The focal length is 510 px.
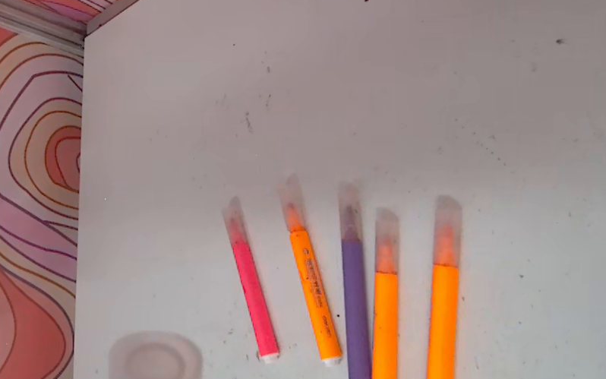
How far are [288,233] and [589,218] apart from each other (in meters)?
0.203

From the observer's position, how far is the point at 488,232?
38.1cm

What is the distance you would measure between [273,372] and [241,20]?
0.320 meters

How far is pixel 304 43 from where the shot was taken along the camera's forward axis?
1.566 ft

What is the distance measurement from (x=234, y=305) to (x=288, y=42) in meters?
0.236

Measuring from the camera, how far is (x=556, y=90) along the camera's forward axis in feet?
1.213

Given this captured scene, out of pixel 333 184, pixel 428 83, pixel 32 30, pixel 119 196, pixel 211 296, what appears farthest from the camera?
pixel 32 30

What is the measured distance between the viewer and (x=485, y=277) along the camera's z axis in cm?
37.9

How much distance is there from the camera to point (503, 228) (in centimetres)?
37.6

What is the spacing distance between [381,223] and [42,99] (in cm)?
54.2

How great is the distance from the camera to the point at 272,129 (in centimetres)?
48.8

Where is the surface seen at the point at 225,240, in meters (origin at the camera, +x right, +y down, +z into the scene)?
(-0.079, 0.046, 0.502)

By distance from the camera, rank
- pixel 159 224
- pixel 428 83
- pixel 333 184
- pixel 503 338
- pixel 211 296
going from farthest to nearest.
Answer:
pixel 159 224, pixel 211 296, pixel 333 184, pixel 428 83, pixel 503 338

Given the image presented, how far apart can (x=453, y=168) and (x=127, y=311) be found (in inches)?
14.88

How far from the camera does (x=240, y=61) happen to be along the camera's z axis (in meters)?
0.520

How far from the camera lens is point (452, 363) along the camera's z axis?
380 mm

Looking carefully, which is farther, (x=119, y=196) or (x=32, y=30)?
(x=32, y=30)

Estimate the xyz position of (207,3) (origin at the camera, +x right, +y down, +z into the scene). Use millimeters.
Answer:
(-107, -197, 559)

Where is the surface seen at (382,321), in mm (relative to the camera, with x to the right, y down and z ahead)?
(49, 86, 398)

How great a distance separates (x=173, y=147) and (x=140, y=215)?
0.088m

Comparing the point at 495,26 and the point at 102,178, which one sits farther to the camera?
the point at 102,178

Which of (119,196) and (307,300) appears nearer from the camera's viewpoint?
(307,300)

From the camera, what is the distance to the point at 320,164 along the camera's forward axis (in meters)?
0.454
